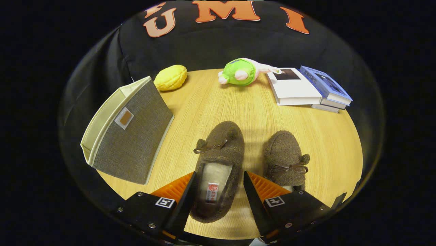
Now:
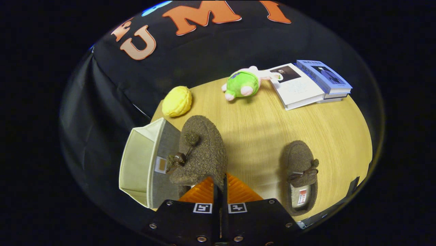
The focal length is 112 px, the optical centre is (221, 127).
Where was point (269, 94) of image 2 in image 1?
[264, 88]
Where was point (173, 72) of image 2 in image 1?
[178, 53]
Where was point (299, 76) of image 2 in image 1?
[299, 78]
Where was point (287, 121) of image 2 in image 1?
[277, 114]
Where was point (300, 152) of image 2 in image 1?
[287, 143]
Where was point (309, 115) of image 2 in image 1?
[301, 115]
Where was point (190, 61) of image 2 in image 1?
[198, 46]
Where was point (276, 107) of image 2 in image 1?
[268, 100]
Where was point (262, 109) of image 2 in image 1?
[252, 99]
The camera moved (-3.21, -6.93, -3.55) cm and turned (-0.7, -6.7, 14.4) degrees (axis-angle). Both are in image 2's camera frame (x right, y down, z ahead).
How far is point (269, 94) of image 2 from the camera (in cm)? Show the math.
Same point in image 1: (264, 88)
Lens distortion: too large to triangulate
Estimated depth ≈ 40.4 cm
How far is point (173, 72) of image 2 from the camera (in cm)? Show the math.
Same point in image 1: (178, 53)
Lens distortion: too large to triangulate
Estimated depth ≈ 59.2 cm
